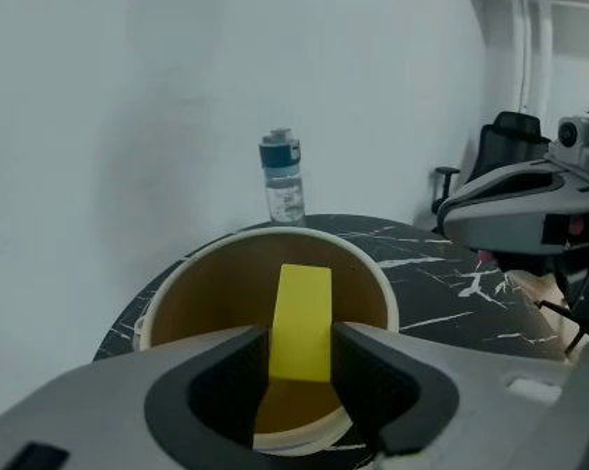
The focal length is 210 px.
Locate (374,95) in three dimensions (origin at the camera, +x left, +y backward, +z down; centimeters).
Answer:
(-30.6, -67.7, -53.1)

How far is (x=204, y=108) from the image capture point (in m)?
0.46

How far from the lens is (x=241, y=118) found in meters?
0.52

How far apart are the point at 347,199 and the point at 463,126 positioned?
3.715 feet

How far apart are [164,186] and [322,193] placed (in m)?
0.52

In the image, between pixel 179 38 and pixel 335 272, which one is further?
pixel 179 38

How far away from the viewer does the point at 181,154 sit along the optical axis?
0.49 m

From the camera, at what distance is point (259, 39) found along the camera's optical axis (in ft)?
1.42

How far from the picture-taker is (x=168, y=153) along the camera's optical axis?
1.540ft

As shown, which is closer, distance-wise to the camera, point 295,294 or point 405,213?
point 295,294

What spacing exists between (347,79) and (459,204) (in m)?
0.72

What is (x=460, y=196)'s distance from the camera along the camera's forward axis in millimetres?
111

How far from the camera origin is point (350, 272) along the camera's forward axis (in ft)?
0.61

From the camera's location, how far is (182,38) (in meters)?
0.35

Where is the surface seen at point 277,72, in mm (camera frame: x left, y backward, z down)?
(51, -500, -463)

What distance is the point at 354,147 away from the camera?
2.432ft

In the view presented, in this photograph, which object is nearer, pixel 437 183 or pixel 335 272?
pixel 335 272

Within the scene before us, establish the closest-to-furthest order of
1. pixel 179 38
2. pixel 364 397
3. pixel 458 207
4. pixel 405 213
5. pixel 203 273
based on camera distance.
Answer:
pixel 364 397, pixel 458 207, pixel 203 273, pixel 179 38, pixel 405 213

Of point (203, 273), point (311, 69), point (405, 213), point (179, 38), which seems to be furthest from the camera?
point (405, 213)

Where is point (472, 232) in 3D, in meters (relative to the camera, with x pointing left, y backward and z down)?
(-0.101, -0.099, 0.001)

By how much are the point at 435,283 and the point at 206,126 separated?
0.64 meters

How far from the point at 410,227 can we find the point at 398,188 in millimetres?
556
